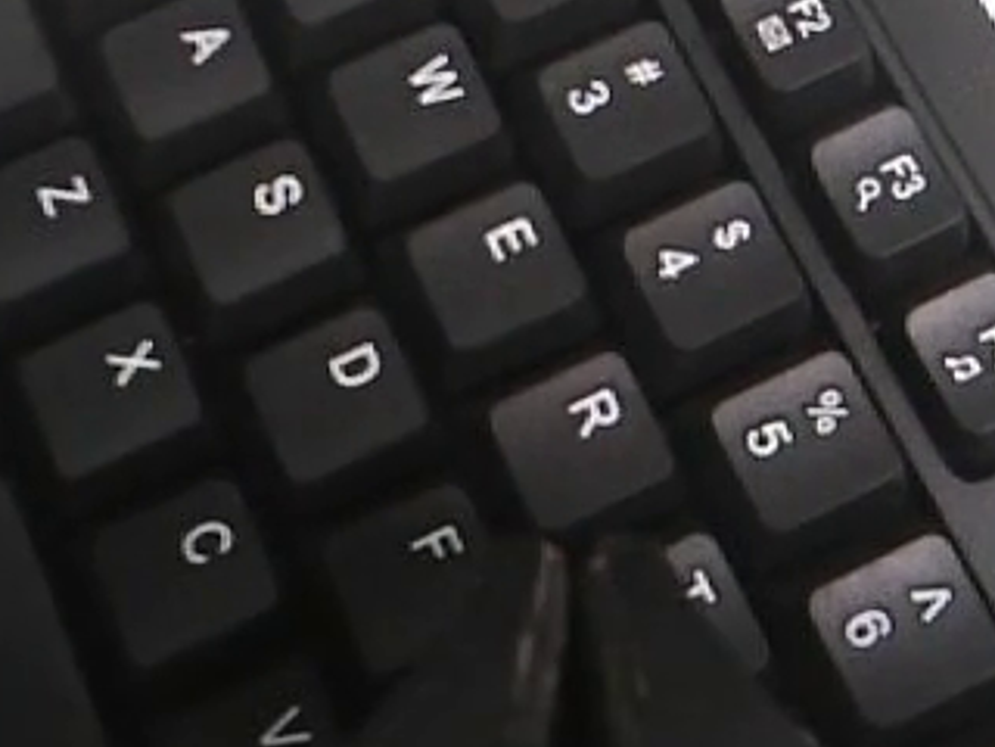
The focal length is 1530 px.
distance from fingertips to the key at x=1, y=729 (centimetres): 5.4
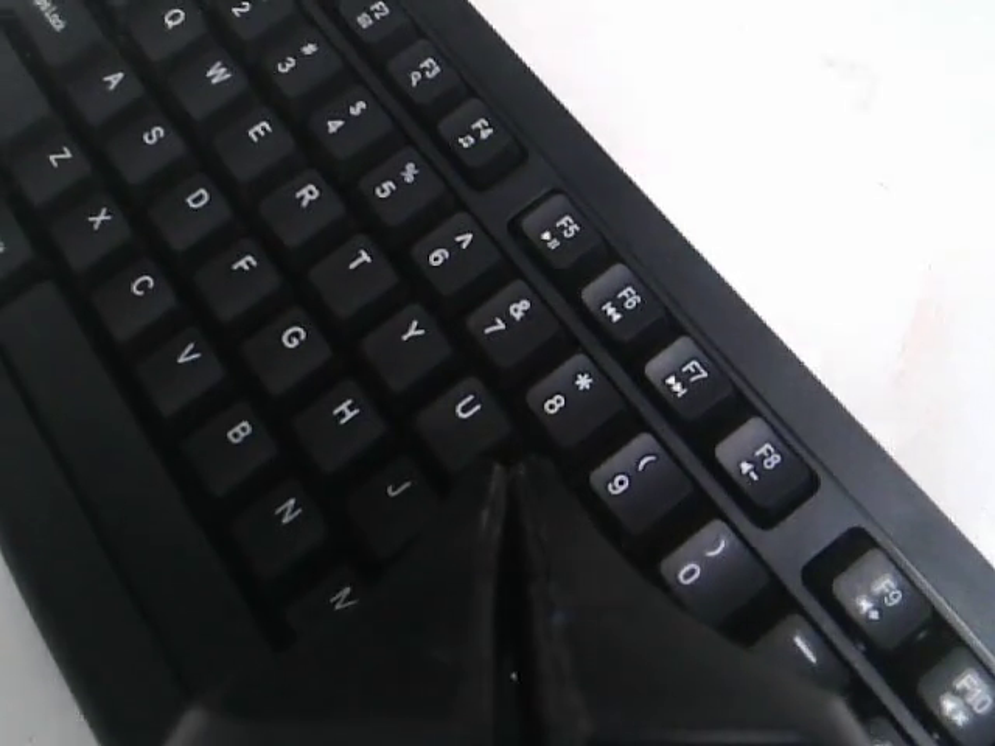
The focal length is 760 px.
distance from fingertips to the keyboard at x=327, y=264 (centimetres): 6.9
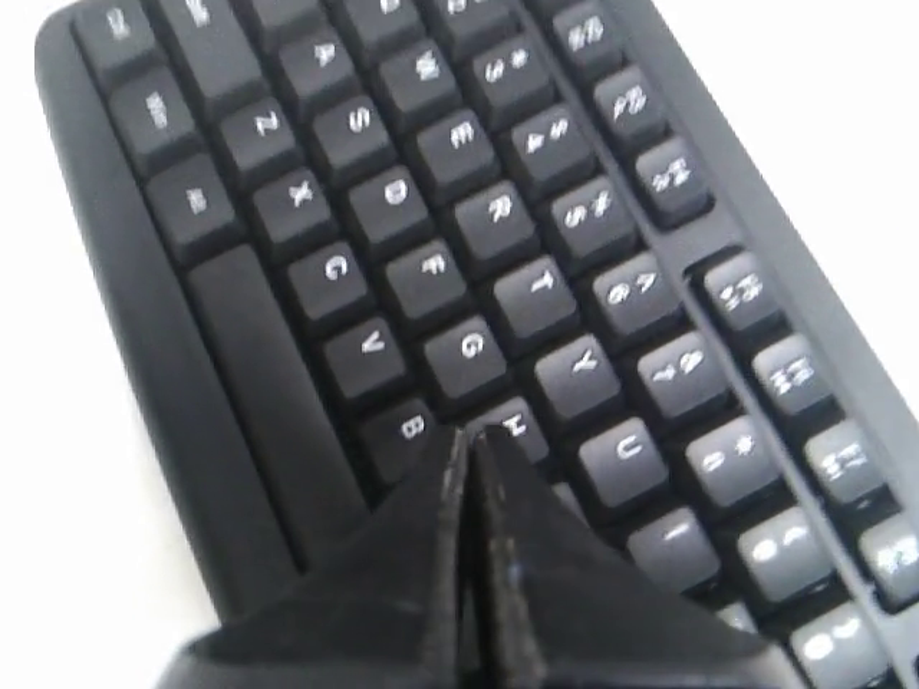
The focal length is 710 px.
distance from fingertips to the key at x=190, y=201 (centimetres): 9.4
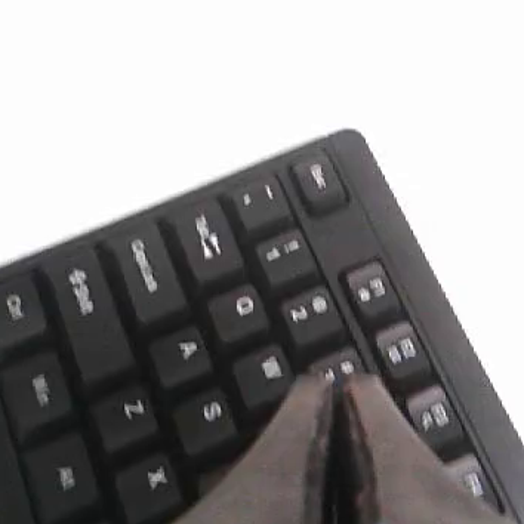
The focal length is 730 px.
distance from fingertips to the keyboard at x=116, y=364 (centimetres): 10.0
